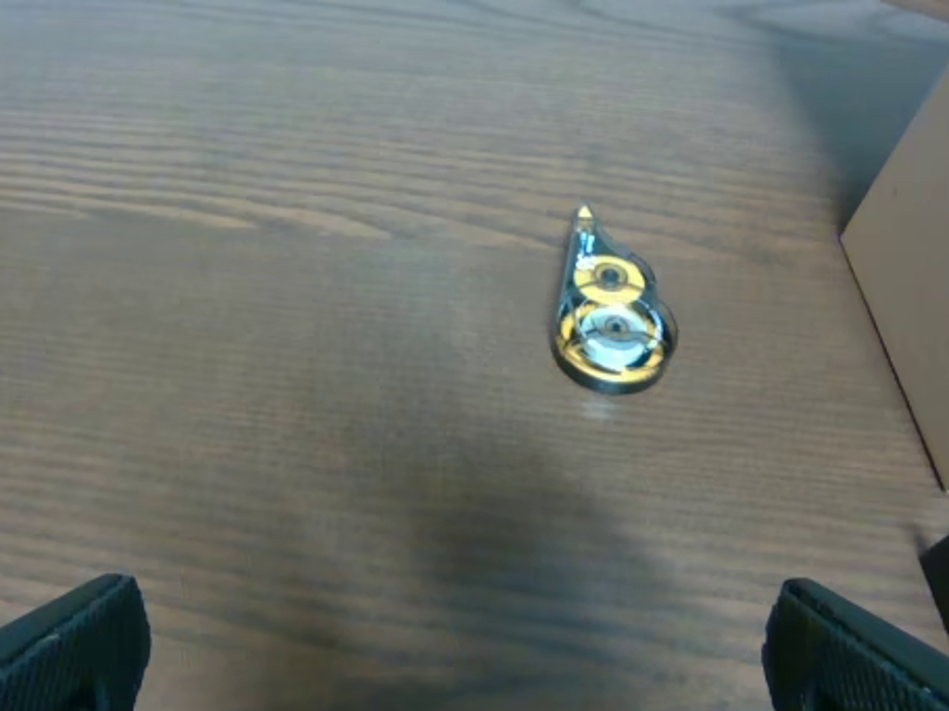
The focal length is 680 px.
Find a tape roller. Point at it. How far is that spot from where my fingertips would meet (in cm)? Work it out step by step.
Where the fingertips would meet: at (445, 616), depth ≈ 9.5 cm
Tape roller: at (616, 330), depth ≈ 25.8 cm
Ahead = object depth − fingertip depth = 25.8 − 9.5 = 16.3 cm
Right of the fingertips ≈ 6.3 cm
Down from the fingertips ≈ -5.1 cm
Distance = √(ahead² + right² + down²) = √(16.3² + 6.3² + (-5.1)²) = 18.2 cm
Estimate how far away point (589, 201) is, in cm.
32.3
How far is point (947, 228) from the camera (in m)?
0.24
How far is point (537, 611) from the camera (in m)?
0.20
